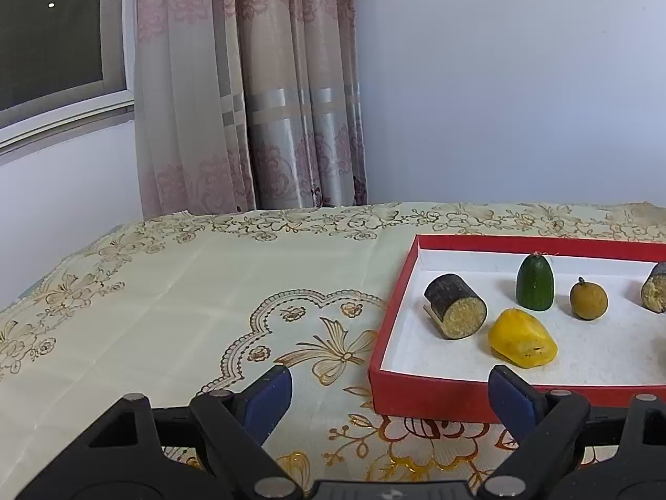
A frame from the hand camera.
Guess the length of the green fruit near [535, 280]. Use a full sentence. The longest visible dimension of the green fruit near [535, 280] is 4.3 cm.
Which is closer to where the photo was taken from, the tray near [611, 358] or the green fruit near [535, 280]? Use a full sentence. Between the tray near [611, 358] and the green fruit near [535, 280], the one closer to the camera is the tray.
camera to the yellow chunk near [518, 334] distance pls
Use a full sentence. The yellow chunk near [518, 334] is at a depth of 22.7 cm.
